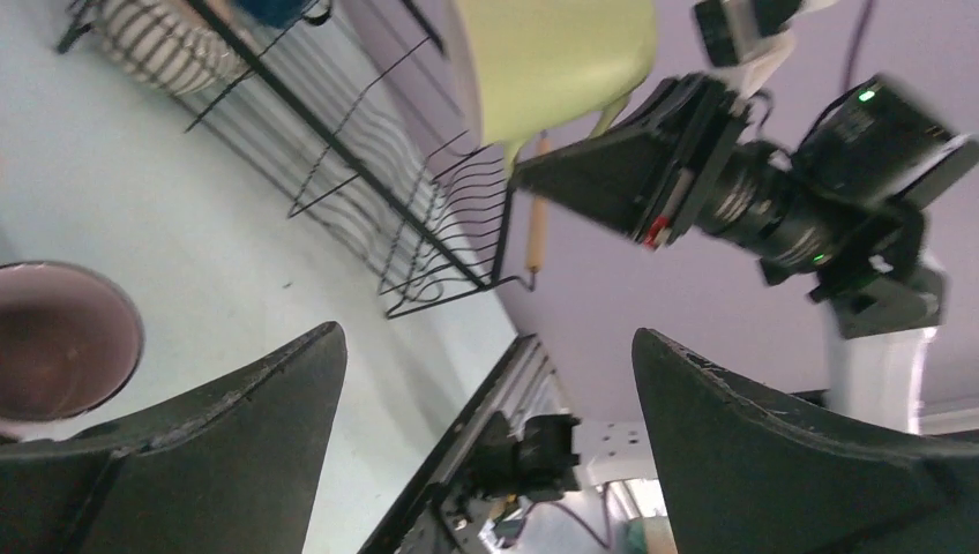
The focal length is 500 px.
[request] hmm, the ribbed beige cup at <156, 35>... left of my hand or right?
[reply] Confirmed: left.
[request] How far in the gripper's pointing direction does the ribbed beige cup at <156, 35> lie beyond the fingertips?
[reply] Roughly 31.9 centimeters ahead of the tips.
